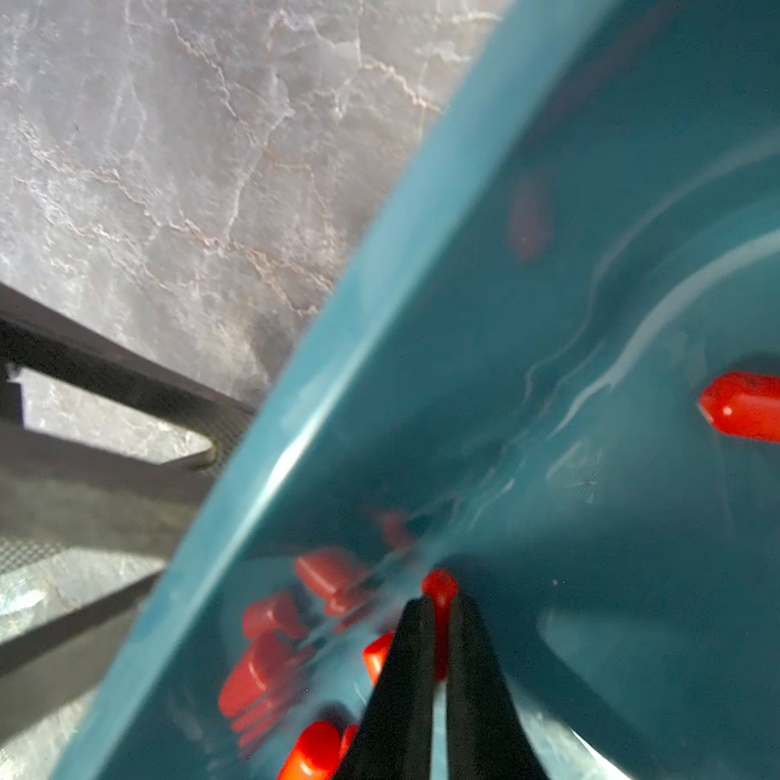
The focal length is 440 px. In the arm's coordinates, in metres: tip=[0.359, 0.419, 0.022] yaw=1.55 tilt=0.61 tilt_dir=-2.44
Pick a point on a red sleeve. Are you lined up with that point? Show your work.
Red sleeve: pixel (440, 584)
Spot straight below the gripper: (445, 619)
Gap right in the image ≈ 0.001 m
Gap up in the image ≈ 0.010 m
Image right, in the arm's axes = (cos(yaw), sin(yaw)) = (cos(1.55), sin(1.55)) = (0.021, 1.000)
Image up, in the arm's axes = (-sin(yaw), cos(yaw)) = (-1.000, 0.021)
Move = gap right · image right + gap up · image up = 0.001 · (0.021, 1.000) + 0.010 · (-1.000, 0.021) = (-0.010, 0.001) m
New position = tip + move = (0.359, 0.419) + (-0.010, 0.001) = (0.349, 0.420) m
Length of the move = √((-0.010)² + 0.001²) = 0.010 m
Lined up (within 0.02 m)? 0.010 < 0.02, so yes
